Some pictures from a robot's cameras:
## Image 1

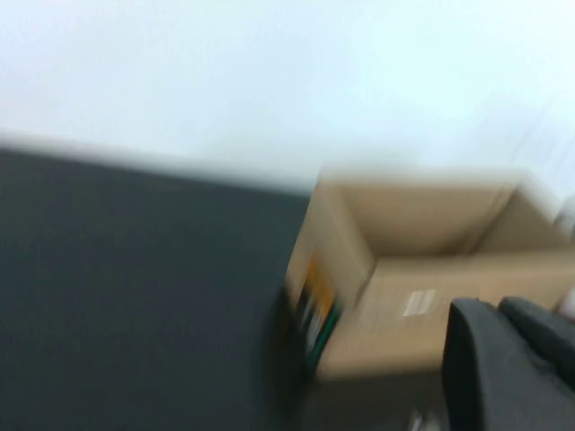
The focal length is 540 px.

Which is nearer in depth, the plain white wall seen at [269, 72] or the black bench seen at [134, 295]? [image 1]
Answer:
the black bench
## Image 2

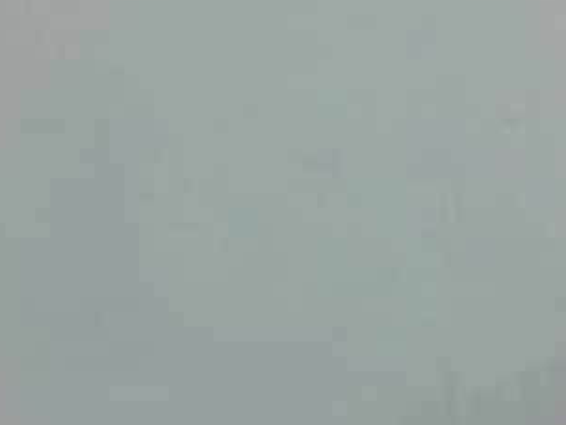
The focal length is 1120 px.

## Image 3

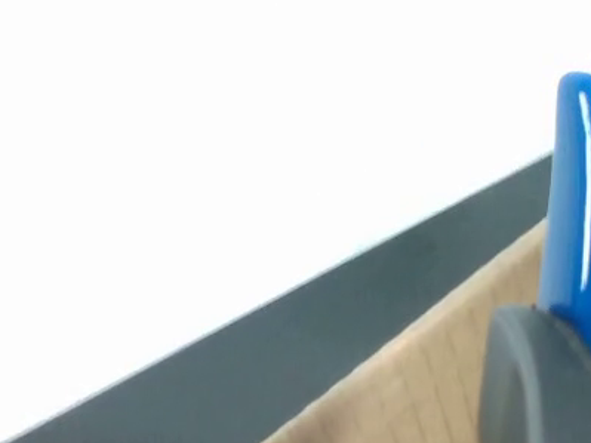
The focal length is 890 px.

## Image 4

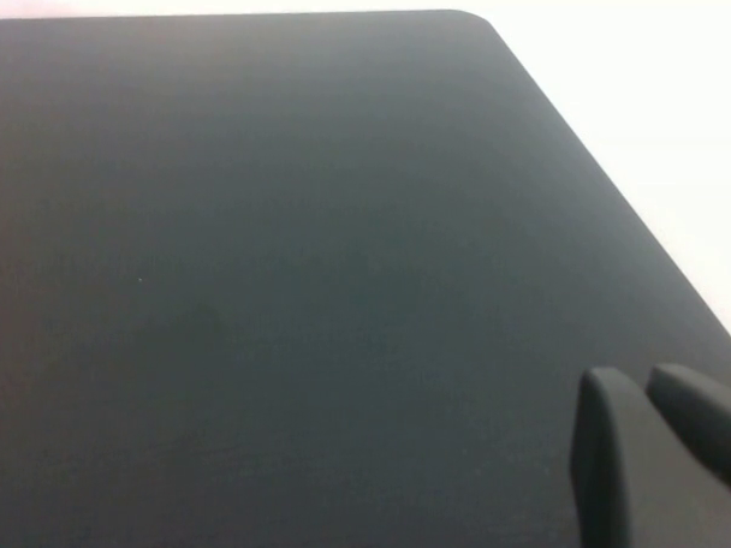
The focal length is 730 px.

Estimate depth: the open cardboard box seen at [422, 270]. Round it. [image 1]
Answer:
36 cm
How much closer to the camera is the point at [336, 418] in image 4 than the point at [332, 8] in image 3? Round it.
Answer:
23 cm
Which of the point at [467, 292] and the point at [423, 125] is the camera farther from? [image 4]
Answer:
the point at [423, 125]
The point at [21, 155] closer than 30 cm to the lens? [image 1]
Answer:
no
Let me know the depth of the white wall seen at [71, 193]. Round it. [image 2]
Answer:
47 cm
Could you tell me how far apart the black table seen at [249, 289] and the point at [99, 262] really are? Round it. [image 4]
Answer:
6 cm
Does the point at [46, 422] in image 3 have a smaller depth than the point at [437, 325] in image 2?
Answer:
yes
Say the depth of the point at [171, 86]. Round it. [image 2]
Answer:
49 cm
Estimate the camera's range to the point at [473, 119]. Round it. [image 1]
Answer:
62 cm
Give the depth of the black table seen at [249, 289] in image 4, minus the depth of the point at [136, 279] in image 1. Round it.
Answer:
-18 cm
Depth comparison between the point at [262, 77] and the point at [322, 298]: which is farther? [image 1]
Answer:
the point at [262, 77]
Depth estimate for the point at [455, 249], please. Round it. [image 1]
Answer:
55 cm
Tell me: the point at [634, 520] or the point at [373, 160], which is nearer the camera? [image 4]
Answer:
the point at [634, 520]
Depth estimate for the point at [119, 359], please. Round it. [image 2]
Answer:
48 cm
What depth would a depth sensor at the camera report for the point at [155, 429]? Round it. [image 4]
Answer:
24 cm
